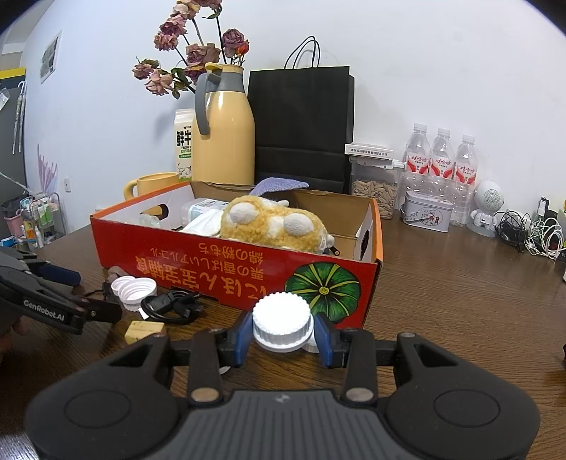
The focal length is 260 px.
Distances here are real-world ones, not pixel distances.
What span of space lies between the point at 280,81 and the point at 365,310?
554 mm

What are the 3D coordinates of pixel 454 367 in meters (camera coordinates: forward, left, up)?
(0.059, -0.049, -0.032)

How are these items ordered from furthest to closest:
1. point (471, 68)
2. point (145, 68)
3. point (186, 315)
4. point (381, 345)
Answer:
point (145, 68), point (471, 68), point (186, 315), point (381, 345)

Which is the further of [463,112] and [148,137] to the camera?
[148,137]

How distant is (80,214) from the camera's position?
1.219 m

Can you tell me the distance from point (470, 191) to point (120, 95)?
4.220 feet

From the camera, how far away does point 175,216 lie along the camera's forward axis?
0.414 m

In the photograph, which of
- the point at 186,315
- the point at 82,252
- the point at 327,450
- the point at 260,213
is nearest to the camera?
the point at 327,450

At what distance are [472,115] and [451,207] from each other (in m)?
0.274

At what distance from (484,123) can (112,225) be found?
2.547ft

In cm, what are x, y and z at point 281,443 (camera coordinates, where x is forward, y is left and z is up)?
(4.1, 0.0, -3.6)

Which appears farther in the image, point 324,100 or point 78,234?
point 324,100

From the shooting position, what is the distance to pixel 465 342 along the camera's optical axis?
0.196 metres

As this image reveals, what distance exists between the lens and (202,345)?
3.25 inches

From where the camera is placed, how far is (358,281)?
0.187 m

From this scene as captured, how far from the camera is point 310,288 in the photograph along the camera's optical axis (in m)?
0.202

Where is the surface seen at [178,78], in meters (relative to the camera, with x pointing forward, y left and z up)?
(0.558, 0.285, 0.485)

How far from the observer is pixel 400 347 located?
8.0cm

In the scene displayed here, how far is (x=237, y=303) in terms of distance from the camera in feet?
0.766

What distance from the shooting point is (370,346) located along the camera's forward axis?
0.082 metres

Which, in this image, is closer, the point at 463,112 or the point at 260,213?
the point at 260,213

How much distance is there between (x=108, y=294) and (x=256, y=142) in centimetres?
49.8

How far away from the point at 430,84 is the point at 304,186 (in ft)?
1.573
